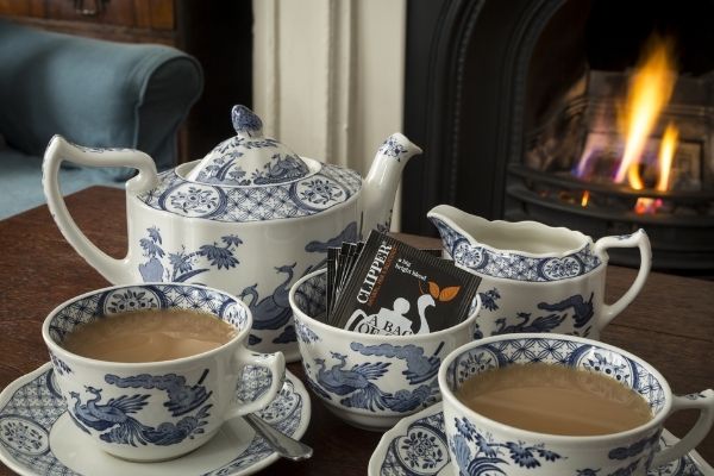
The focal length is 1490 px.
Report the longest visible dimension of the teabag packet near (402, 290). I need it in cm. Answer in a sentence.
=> A ruler laid along the teabag packet near (402, 290) would read about 7.7 centimeters.
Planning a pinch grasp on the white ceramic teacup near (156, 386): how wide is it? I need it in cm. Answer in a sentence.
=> The white ceramic teacup near (156, 386) has a width of 11.7 centimeters.
